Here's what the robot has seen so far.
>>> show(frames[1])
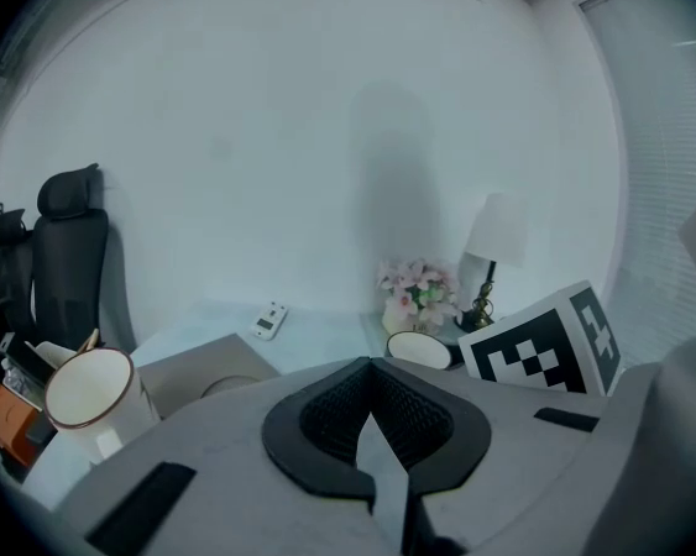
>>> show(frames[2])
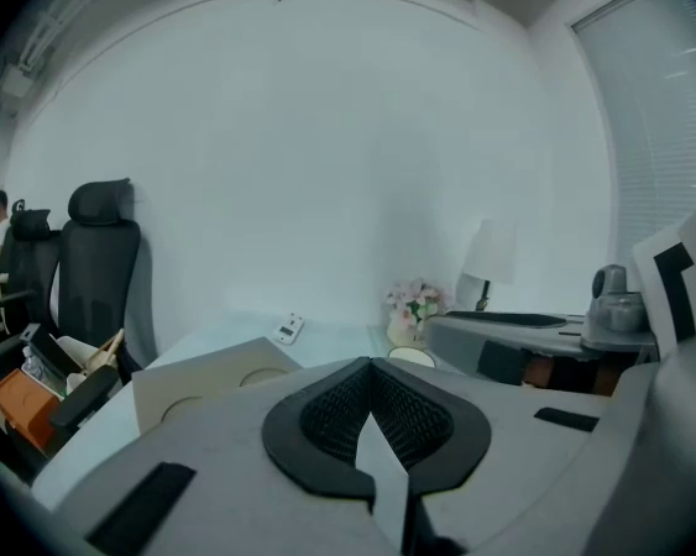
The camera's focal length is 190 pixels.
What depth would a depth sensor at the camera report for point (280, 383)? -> 3 in.
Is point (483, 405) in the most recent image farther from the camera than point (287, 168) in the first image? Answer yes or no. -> No.
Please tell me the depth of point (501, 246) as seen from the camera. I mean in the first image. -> 14 in.
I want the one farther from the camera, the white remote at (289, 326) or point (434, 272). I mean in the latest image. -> Point (434, 272).
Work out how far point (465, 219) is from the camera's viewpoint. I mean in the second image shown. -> 20 in.
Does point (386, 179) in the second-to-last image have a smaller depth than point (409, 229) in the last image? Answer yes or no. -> Yes.
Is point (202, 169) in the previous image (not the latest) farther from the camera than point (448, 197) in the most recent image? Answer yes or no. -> No.
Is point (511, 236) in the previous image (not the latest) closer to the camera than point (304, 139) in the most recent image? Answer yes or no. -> Yes.
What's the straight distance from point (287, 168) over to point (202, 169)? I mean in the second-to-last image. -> 9 in.
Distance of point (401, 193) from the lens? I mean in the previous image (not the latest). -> 16 in.
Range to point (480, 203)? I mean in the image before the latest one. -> 17 in.
